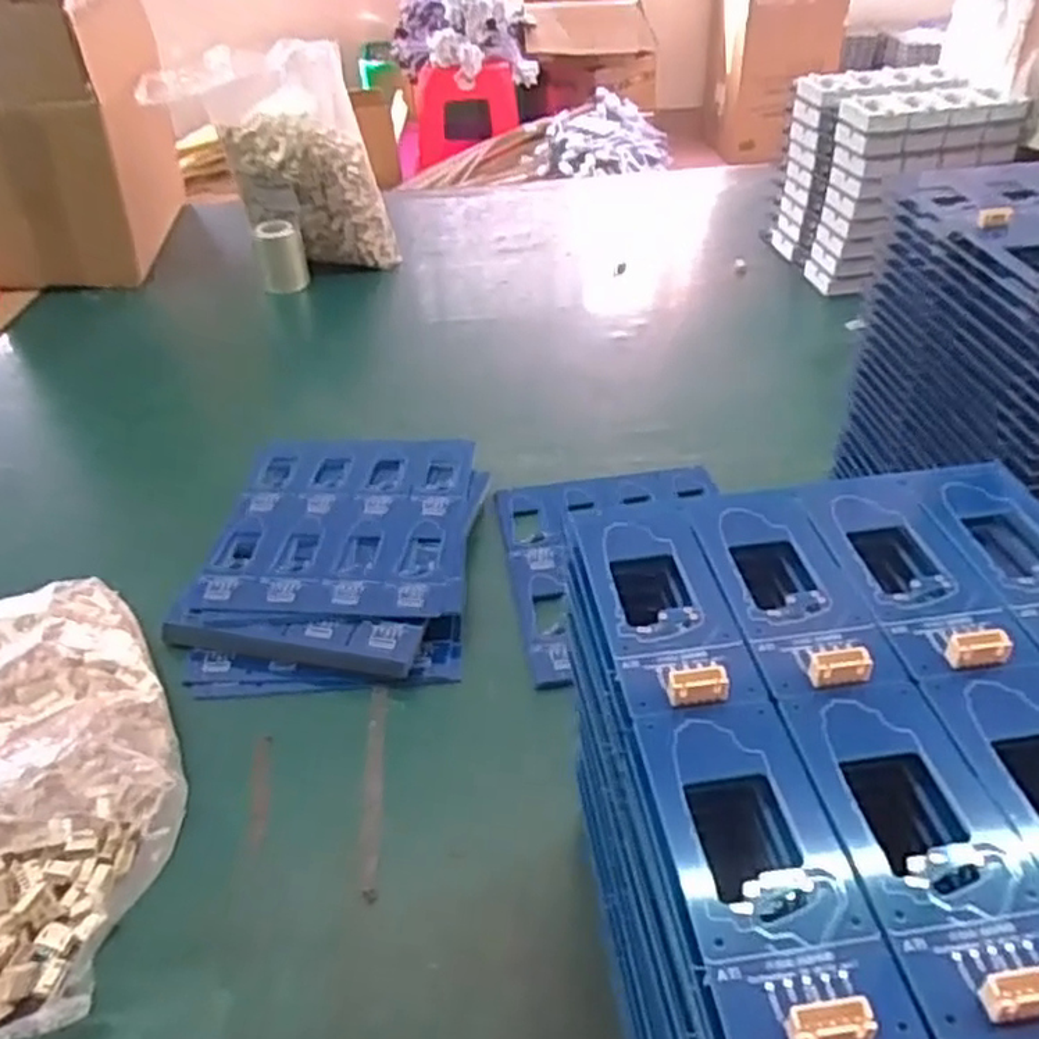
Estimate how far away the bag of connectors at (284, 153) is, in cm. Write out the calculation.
Edges: (278, 41), (345, 265)
Actual size ≈ 23.9 cm
Apparent size = sqrt((345 - 278)^2 + (265 - 41)^2) = 234 px
Focal length ≈ 880 px
Distance from the camera = focal length * actual size / apparent size = 880 * 23.9 / 234 = 89.9 cm
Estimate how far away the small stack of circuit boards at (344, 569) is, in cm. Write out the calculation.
Edges: (162, 625), (462, 625)
Actual size ≈ 20.6 cm
Apparent size = 462 - 162 = 300 px
Distance from the camera = focal length * actual size / apparent size = 880 * 20.6 / 300 = 60.4 cm
